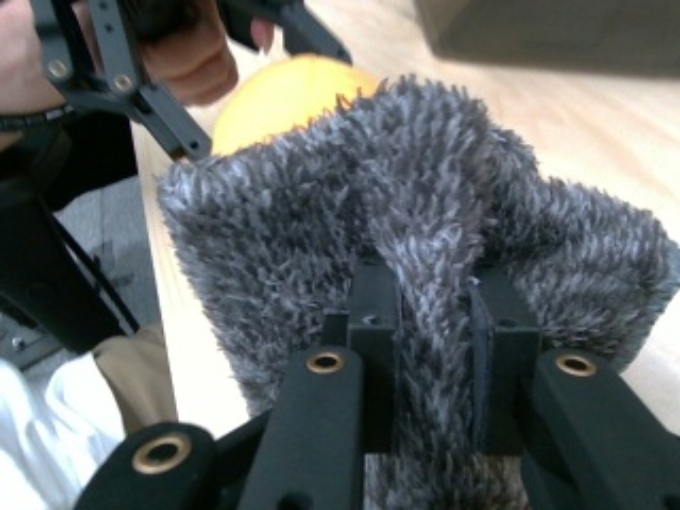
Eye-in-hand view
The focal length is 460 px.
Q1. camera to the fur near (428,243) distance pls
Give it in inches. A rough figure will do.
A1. Approximately 3 inches.

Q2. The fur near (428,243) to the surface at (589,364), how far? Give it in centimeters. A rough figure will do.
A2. They're about 3 centimeters apart.

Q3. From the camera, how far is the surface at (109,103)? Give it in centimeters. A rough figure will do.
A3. The depth is 18 centimeters.

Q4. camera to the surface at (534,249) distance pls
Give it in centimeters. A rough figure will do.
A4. Estimated at 9 centimeters.

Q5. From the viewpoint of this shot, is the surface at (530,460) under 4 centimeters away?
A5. No

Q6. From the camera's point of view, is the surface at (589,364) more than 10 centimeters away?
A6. No

